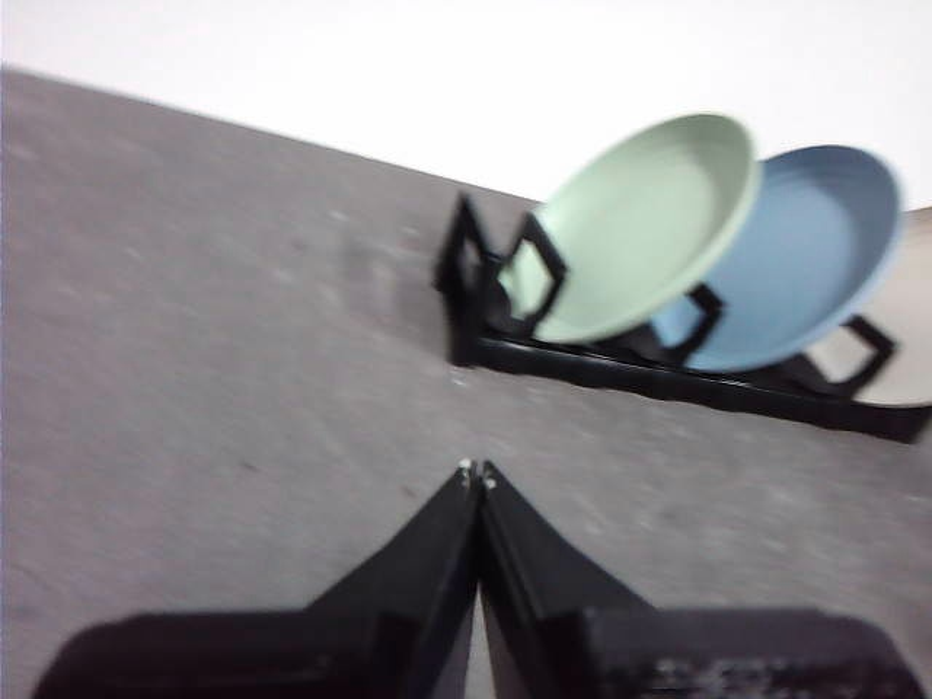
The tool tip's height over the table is 13.1 centimeters.
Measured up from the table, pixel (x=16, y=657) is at 0.0 centimeters.
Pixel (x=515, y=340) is 1.9 centimeters above the table.
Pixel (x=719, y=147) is 16.4 centimeters above the table.
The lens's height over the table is 21.8 centimeters.
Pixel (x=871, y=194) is 16.7 centimeters above the table.
